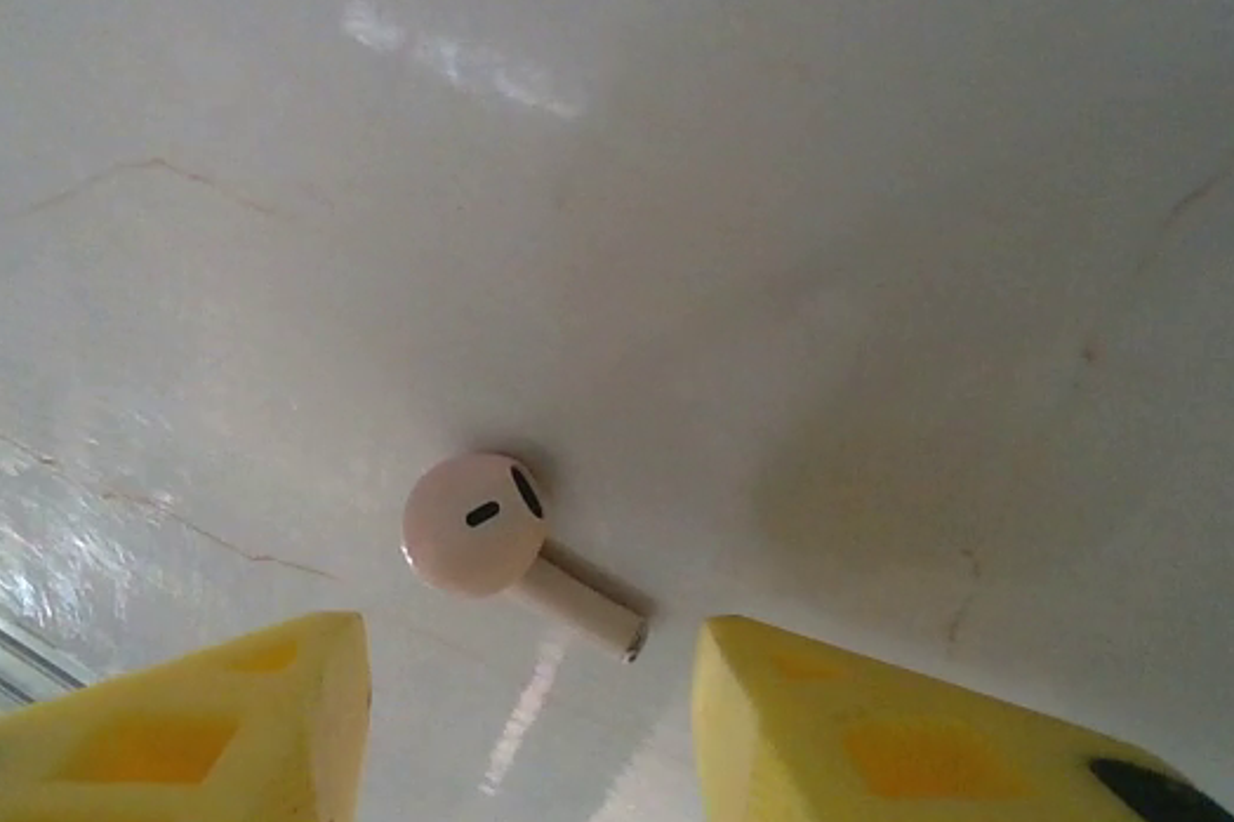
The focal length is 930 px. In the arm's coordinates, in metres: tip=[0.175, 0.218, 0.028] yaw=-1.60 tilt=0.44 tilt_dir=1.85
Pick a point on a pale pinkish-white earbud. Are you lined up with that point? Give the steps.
Pale pinkish-white earbud: pixel (472, 519)
Going straight down, the gripper lands at: (592, 541)
Gap right in the picture ≈ -0.012 m
Gap up in the picture ≈ 0.005 m
Picture right, in the arm's axes = (cos(yaw), sin(yaw)) = (cos(-1.60), sin(-1.60)) = (-0.029, -1.000)
Picture up, in the arm's axes = (-sin(yaw), cos(yaw)) = (1.000, -0.029)
Move = gap right × picture right + gap up × picture up = -0.012 × (-0.029, -1.000) + 0.005 × (1.000, -0.029) = (0.005, 0.012) m
Target = tip + move = (0.175, 0.218) + (0.005, 0.012) = (0.180, 0.230) m
Length of the move = √(0.005² + 0.012²) = 0.013 m
Lined up (within 0.02 m)? 0.013 < 0.02, so yes
